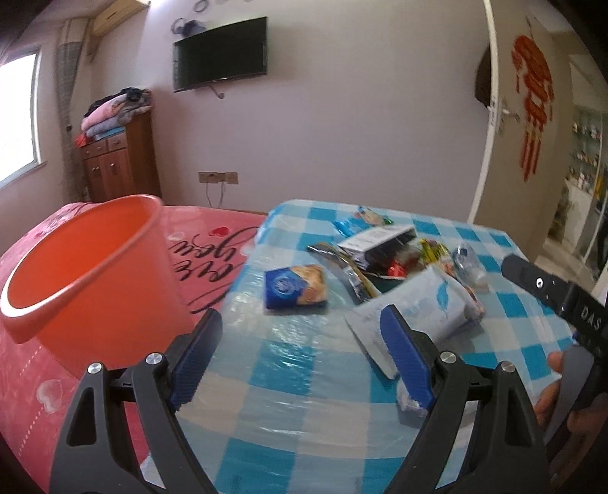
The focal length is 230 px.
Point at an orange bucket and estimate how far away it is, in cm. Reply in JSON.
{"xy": [108, 314], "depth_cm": 11.9}
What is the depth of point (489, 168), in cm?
80.9
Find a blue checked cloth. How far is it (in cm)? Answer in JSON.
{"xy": [290, 409], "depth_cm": 16.9}
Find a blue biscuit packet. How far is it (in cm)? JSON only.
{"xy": [296, 285], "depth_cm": 27.4}
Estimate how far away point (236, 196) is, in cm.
168.2
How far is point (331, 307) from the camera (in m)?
0.273
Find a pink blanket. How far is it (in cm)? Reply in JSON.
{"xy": [209, 244], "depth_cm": 56.9}
